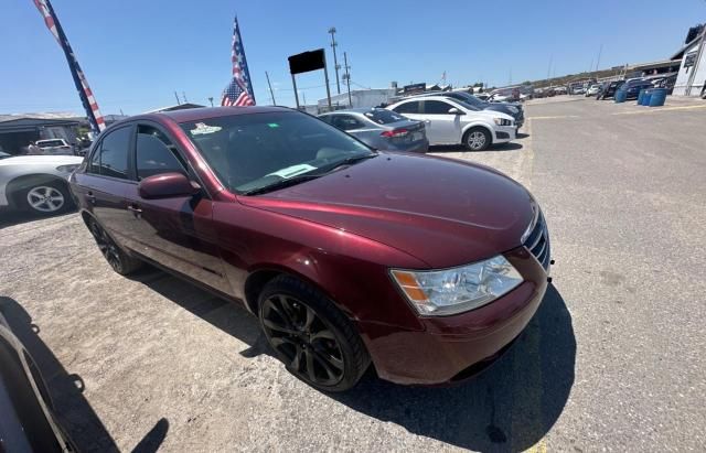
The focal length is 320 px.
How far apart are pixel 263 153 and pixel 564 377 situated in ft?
7.86

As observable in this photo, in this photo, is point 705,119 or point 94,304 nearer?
point 94,304

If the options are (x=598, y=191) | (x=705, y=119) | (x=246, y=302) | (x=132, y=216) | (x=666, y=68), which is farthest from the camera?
(x=666, y=68)

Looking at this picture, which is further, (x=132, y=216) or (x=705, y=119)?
(x=705, y=119)

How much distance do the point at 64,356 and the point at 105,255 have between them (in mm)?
1597

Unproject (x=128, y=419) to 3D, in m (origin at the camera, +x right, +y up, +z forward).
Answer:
(-1.36, -1.17, 1.93)

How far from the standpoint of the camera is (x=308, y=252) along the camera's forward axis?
5.11ft

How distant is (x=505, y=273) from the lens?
1.50 meters

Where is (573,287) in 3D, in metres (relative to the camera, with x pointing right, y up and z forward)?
(1.80, -0.50, 2.60)

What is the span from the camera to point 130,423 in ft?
6.22

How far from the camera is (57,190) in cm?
639

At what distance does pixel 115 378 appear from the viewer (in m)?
2.25

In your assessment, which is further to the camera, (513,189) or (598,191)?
(598,191)

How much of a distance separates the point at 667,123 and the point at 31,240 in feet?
58.0

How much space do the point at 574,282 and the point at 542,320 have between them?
0.67 meters

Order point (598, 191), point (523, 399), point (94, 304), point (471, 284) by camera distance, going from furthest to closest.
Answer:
point (598, 191) > point (94, 304) > point (523, 399) > point (471, 284)

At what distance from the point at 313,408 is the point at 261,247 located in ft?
3.26

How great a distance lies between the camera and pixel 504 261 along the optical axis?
1500 millimetres

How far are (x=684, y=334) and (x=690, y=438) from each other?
0.85m

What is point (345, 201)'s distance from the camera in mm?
1750

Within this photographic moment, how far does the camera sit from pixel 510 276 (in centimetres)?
151

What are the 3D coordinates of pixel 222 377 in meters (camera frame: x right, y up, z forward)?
(-0.88, -1.01, 2.13)

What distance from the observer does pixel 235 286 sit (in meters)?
2.07
